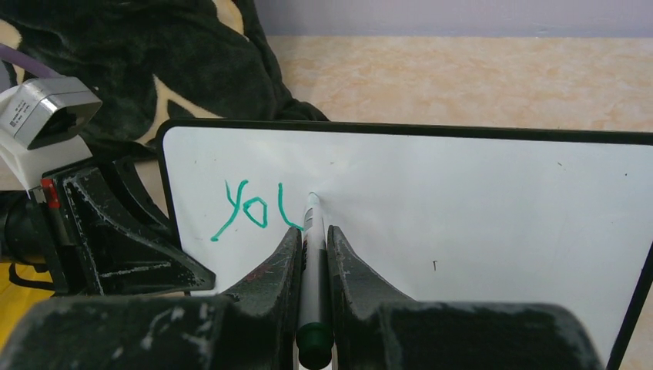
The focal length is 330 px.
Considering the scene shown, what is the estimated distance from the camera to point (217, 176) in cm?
22.5

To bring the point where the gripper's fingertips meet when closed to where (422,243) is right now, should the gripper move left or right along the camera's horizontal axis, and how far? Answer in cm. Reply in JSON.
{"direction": "right", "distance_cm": 6.3}

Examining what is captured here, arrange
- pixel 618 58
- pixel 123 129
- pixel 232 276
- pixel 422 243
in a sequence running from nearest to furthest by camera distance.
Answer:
1. pixel 422 243
2. pixel 232 276
3. pixel 123 129
4. pixel 618 58

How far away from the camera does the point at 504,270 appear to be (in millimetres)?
198

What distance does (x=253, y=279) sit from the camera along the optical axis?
0.087m

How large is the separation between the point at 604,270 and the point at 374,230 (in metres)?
0.128

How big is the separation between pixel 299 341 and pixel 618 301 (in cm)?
20.2

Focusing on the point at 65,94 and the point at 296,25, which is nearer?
the point at 65,94

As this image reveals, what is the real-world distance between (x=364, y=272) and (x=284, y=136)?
0.419 feet

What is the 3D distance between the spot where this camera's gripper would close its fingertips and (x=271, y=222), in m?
0.085

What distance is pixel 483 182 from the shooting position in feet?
0.600

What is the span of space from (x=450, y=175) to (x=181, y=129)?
0.172 m

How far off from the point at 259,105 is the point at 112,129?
17.3 cm

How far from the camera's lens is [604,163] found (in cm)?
16.5

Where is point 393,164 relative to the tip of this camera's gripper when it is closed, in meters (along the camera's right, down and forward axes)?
(0.043, -0.034, 0.043)

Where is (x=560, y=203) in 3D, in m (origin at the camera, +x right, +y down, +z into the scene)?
(0.126, 0.008, 0.177)

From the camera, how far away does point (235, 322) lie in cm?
4.3

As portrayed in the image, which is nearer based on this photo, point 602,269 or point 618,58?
point 602,269

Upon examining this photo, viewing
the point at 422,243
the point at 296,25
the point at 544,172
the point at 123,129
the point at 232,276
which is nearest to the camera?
the point at 544,172

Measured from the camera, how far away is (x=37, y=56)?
0.344 m

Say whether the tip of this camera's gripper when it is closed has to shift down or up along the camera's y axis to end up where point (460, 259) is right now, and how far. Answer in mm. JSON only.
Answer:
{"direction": "down", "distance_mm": 24}

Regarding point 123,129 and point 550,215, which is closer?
point 550,215

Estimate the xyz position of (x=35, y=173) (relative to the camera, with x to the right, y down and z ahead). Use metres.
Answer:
(-0.190, -0.009, 0.214)

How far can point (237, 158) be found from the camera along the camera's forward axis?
21.6 cm

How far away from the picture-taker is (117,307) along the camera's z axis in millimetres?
34

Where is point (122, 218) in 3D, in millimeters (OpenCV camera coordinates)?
(-146, 22, 235)

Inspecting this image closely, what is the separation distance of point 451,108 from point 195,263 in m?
0.368
